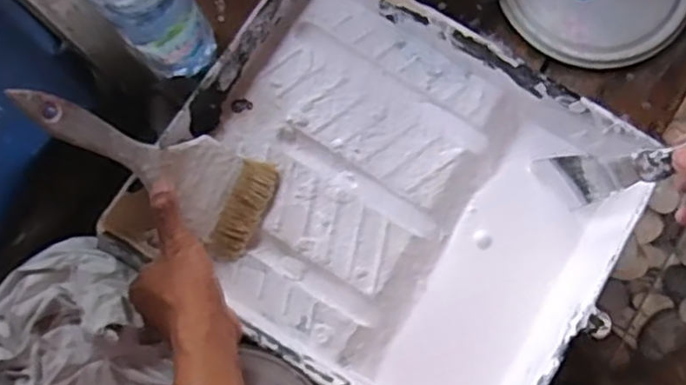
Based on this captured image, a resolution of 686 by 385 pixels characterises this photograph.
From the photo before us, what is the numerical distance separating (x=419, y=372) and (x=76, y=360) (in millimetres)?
269

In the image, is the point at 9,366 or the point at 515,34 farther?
the point at 515,34

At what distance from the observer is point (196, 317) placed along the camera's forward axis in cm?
45.0

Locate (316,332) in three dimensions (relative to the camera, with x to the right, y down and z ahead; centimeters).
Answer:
(-2.0, 11.1, 53.8)

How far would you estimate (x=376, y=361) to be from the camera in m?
0.541

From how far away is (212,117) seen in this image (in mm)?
564

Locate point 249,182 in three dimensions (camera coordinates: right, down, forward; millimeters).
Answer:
(-73, -7, 542)

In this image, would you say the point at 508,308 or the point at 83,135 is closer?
the point at 83,135

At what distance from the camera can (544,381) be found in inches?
19.22

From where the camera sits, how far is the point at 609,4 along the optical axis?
59.9 centimetres

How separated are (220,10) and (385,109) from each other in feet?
0.645

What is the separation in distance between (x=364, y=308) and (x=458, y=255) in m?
0.090

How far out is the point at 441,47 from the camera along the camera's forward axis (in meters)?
0.579

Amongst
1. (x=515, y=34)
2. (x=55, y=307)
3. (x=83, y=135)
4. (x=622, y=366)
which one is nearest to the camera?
(x=83, y=135)

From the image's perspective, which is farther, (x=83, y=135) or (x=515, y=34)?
(x=515, y=34)

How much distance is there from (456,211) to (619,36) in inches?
8.51

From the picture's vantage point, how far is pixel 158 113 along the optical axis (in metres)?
0.585

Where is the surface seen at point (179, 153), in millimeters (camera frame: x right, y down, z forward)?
(-123, -29, 523)

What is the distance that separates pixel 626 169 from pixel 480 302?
15.9cm

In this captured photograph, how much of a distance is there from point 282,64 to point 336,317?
21.7cm

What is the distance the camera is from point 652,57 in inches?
23.64

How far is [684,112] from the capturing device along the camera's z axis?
1.330m

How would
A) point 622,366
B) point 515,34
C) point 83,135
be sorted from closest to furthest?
point 83,135
point 515,34
point 622,366
